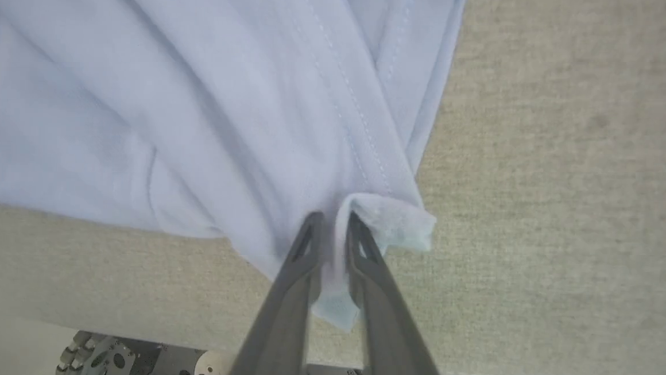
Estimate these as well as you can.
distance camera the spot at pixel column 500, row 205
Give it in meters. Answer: approx. 0.105 meters
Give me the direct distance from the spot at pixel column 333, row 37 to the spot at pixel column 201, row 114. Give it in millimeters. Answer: approx. 63 millimeters
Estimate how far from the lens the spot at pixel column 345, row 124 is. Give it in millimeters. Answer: approx. 108 millimeters
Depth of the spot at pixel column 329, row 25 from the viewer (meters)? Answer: approx. 0.100 meters
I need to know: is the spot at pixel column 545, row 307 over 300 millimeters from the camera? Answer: no
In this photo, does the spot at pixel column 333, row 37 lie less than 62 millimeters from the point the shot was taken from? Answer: no
